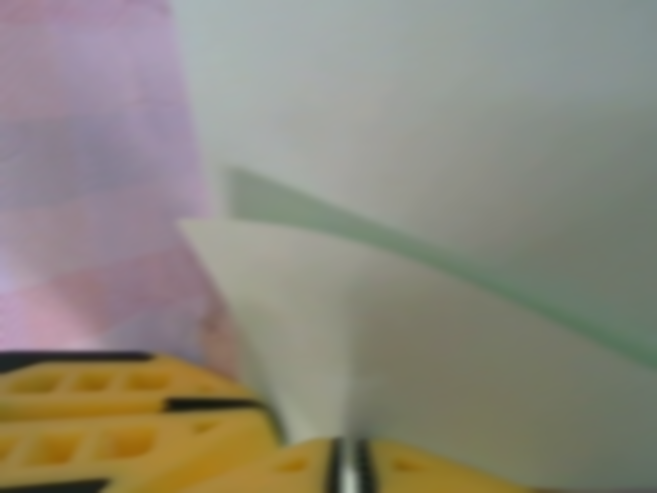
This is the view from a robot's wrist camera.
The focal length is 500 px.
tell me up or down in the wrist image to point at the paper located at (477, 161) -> Move the hand up.
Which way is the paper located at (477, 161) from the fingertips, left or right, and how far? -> Close to 1.5 centimetres right.
